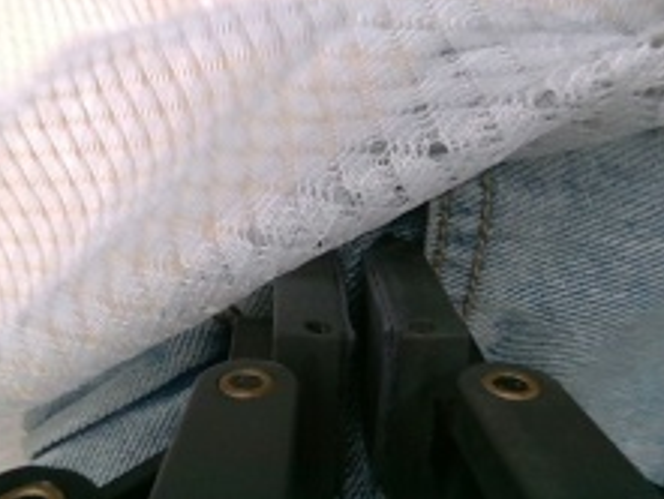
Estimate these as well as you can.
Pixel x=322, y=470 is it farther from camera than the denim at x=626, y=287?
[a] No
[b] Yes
a

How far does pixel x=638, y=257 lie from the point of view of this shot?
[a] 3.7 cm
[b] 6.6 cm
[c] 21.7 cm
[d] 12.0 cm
d

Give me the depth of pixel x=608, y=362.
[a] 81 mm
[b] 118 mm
b

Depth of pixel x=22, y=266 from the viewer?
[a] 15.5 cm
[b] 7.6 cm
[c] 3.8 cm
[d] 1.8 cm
a

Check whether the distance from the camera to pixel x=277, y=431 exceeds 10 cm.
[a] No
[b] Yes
a

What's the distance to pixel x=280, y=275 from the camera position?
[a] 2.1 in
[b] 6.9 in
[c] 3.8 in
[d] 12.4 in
c

